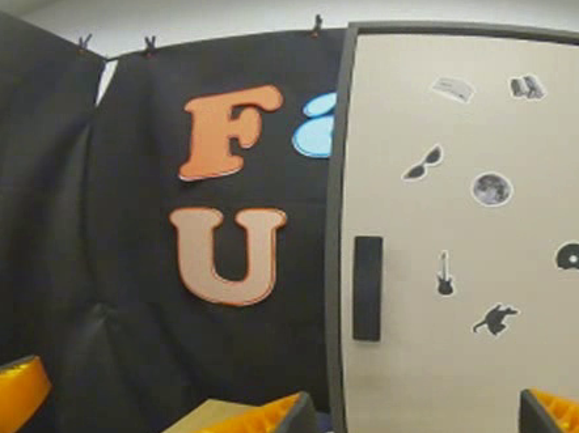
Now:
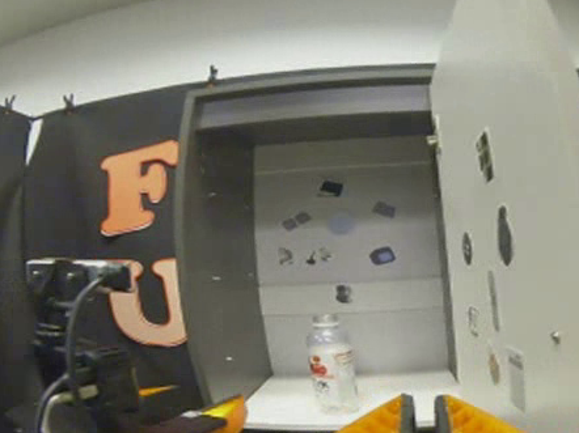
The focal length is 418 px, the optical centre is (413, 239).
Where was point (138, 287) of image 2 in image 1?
[214, 238]
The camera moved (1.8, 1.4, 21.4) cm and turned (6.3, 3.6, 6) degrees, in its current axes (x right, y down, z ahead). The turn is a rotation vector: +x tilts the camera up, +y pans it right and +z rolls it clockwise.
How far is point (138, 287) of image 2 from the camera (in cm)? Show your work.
Same point in image 1: (214, 238)
Lens distortion: too large to triangulate
Estimated depth ≈ 80.0 cm
